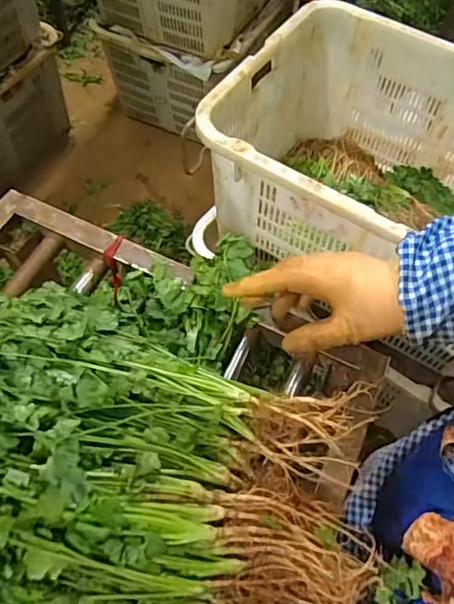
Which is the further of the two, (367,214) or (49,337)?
(367,214)

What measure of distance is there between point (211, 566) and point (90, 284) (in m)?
0.293

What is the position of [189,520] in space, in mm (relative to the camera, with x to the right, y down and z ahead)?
(-23, 146, 376)

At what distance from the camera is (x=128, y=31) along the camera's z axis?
1.410 m

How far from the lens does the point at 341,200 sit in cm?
67.4

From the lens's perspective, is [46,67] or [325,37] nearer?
[325,37]

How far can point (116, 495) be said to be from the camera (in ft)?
1.239

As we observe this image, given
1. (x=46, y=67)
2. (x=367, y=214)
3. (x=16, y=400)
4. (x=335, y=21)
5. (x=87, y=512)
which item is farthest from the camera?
(x=46, y=67)

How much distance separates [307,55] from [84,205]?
0.925 meters

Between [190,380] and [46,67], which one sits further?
[46,67]

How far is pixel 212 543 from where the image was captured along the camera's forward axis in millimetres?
376

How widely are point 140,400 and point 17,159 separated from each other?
4.508 feet

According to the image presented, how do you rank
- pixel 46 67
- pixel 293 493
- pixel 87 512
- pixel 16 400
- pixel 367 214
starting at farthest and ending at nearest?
1. pixel 46 67
2. pixel 367 214
3. pixel 16 400
4. pixel 293 493
5. pixel 87 512

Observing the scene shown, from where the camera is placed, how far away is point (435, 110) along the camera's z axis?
97.8 centimetres

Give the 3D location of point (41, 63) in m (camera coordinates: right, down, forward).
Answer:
(-0.543, -0.712, 1.464)

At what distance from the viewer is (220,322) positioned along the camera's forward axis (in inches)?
19.36

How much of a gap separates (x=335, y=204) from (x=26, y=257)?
39.2cm

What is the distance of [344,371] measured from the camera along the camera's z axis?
1.632 feet

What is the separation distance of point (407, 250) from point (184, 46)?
3.999 feet

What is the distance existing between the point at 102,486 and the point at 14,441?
72mm

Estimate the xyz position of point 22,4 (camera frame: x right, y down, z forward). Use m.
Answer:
(-0.552, -0.814, 1.327)

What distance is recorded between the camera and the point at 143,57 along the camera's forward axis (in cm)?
142.4

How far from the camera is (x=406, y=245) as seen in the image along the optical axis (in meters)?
0.394
